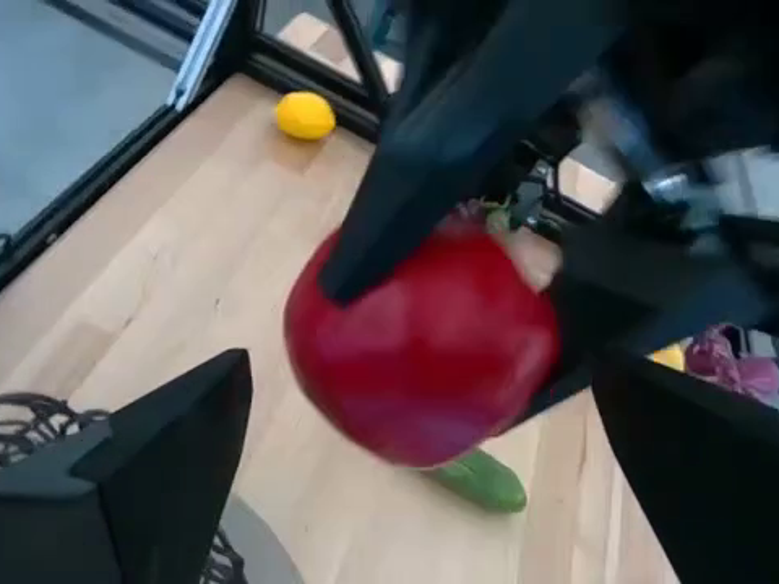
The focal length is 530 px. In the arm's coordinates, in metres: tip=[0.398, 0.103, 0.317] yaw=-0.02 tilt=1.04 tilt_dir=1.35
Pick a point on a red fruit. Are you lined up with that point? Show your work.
Red fruit: at (424, 362)
Spot straight below the gripper: (403, 392)
Error right in the picture ≈ 0.003 m
Error up in the picture ≈ 0.005 m
Picture right, in the arm's axes = (cos(yaw), sin(yaw)) = (cos(-0.02), sin(-0.02)) = (1.000, -0.020)
Picture up, in the arm's axes = (-sin(yaw), cos(yaw)) = (0.020, 1.000)
Move = error right × picture right + error up × picture up = 0.003 × (1.000, -0.020) + 0.005 × (0.020, 1.000) = (0.003, 0.005) m
New position = tip + move = (0.398, 0.103) + (0.003, 0.005) = (0.401, 0.108) m
Distance to move = √(0.003² + 0.005²) = 0.006 m
Lined up (within 0.02 m)? 0.006 < 0.02, so yes
